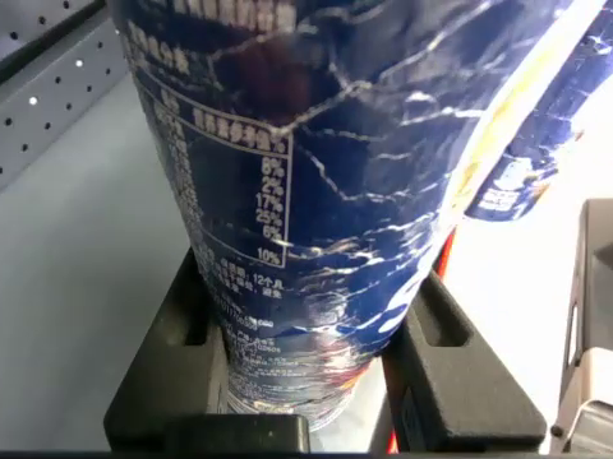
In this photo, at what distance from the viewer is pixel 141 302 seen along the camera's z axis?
240mm

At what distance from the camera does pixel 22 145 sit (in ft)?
0.899

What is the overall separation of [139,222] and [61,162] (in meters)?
0.086

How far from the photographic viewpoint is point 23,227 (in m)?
0.264

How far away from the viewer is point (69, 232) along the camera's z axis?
0.267 m

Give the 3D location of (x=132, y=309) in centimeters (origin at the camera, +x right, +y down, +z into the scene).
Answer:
(-10.4, 4.8, 23.7)

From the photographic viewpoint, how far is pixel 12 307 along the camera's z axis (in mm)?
232

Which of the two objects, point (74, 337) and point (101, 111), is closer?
point (74, 337)

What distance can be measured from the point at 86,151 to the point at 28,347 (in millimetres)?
158

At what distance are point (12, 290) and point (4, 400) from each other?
0.068m

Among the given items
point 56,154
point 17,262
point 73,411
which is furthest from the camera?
point 56,154

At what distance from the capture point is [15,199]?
272 millimetres

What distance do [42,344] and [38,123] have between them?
0.528ft

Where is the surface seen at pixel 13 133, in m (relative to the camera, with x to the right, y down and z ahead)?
(-0.201, -0.066, 0.267)

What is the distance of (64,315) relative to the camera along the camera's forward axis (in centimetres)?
23.2

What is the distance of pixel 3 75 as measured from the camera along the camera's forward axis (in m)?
0.257

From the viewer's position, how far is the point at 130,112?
34.2 cm

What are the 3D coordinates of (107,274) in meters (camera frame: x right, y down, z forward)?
(-0.125, 0.029, 0.250)

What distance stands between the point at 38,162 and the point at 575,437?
0.498m

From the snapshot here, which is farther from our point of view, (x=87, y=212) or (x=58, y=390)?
(x=87, y=212)

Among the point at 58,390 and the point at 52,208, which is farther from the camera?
the point at 52,208

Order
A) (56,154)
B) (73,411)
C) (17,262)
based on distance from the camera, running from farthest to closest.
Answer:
(56,154) → (17,262) → (73,411)

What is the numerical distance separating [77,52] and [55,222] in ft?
0.442
